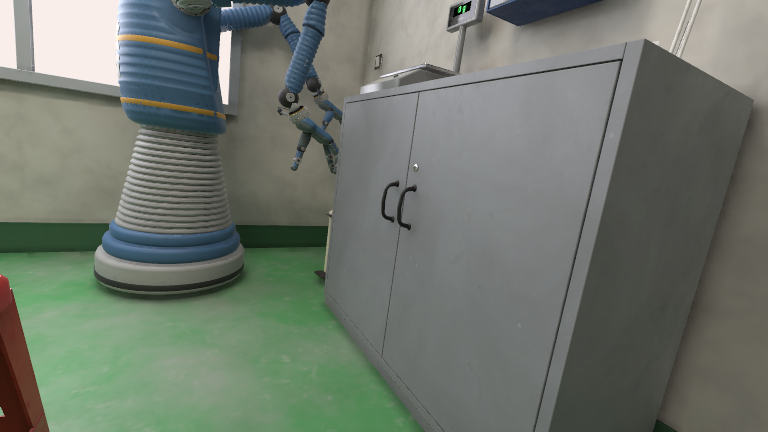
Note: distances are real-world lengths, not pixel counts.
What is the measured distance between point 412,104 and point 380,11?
1.51 metres

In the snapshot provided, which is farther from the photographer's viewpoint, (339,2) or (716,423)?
(339,2)

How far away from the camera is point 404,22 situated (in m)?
1.90

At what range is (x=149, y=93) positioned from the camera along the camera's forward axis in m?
1.30

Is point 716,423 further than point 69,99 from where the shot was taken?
No

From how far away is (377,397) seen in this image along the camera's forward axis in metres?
1.01

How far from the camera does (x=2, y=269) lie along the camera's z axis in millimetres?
1483

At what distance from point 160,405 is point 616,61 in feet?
3.98

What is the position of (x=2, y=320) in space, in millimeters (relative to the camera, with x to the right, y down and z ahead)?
(-531, 145, 482)

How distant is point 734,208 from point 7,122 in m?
2.62

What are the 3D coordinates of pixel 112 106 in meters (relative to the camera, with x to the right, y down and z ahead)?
(-1.357, -0.547, 1.729)

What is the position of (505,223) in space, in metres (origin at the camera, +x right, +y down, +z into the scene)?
(0.240, 0.015, 0.683)

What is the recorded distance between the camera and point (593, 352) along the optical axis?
23.91 inches

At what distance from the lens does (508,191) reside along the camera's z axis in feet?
2.23

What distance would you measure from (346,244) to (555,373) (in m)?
0.90

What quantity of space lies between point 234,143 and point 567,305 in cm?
196.2

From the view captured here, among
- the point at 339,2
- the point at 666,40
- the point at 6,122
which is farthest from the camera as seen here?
the point at 339,2

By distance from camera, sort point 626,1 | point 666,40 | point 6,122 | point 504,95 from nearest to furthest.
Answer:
point 504,95 < point 666,40 < point 626,1 < point 6,122

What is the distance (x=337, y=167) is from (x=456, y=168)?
750 millimetres

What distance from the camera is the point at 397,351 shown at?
3.330 feet

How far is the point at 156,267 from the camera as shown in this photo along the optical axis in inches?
54.09

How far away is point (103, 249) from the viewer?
1473 mm
